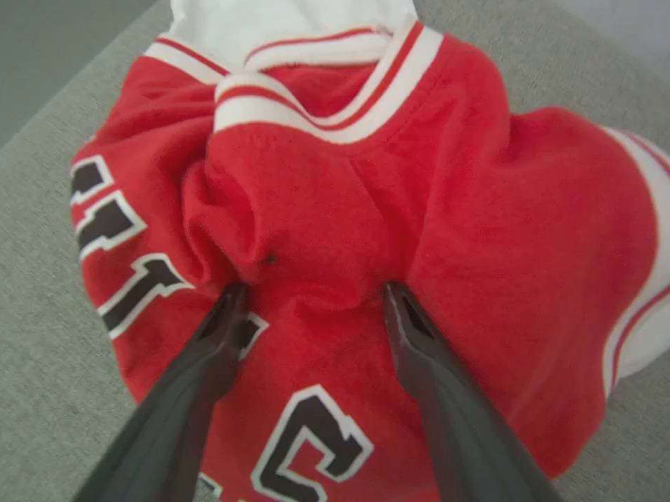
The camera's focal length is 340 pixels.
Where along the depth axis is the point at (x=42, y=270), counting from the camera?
around 163 mm

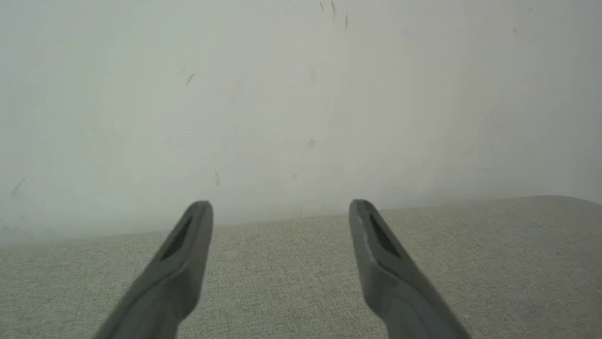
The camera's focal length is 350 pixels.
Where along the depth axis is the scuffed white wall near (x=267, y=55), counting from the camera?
around 405 mm

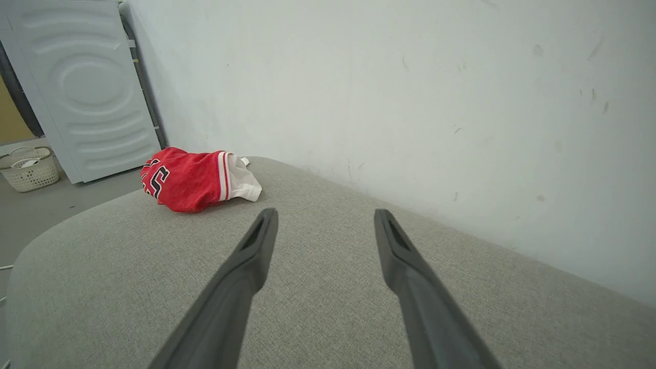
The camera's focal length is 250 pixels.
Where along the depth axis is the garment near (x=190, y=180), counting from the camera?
around 402 mm

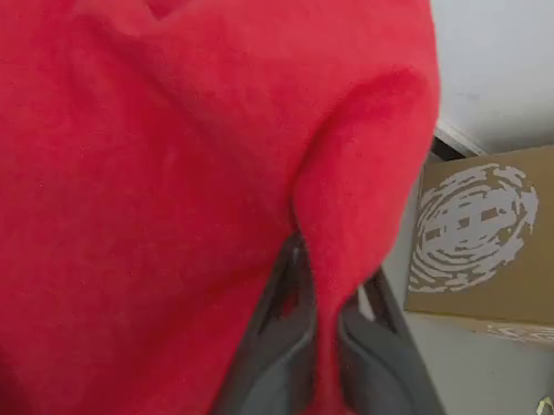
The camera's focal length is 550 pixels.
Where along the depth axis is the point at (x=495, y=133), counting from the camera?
around 832 mm

